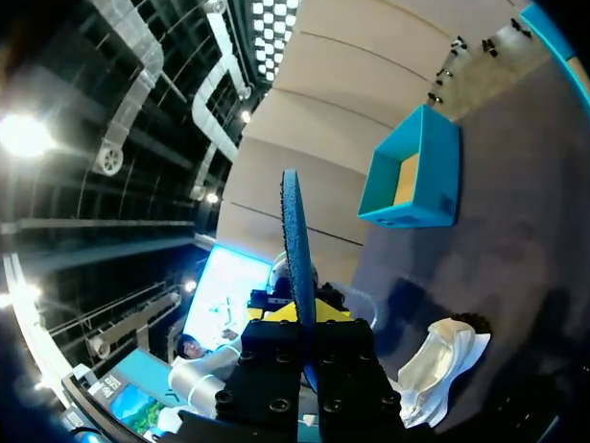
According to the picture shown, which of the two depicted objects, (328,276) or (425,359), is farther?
(328,276)

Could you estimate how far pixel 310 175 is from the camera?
1.875 m

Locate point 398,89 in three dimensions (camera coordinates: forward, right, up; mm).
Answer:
(1714, 1140, 1509)

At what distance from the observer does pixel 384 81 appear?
169.6 centimetres

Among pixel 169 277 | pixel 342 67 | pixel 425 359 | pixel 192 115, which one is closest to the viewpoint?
pixel 425 359

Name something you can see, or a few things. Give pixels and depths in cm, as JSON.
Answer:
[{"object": "insole", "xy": [297, 250], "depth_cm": 8.1}, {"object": "shoe", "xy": [435, 369], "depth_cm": 22.0}]

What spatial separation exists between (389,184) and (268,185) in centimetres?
135.0

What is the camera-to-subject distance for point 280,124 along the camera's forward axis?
6.102 ft

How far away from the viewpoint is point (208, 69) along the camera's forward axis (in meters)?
3.466

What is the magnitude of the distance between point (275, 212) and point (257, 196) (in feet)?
0.788

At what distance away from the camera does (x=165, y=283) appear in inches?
196.25

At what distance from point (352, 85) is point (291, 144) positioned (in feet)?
3.333

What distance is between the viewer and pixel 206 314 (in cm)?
165.8

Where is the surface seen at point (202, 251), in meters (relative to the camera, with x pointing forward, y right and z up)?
(6.067, -3.012, -0.947)

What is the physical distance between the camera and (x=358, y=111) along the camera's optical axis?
1978mm

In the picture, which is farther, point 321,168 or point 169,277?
point 169,277

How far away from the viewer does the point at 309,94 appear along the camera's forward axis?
1.959 meters

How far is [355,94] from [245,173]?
1479mm
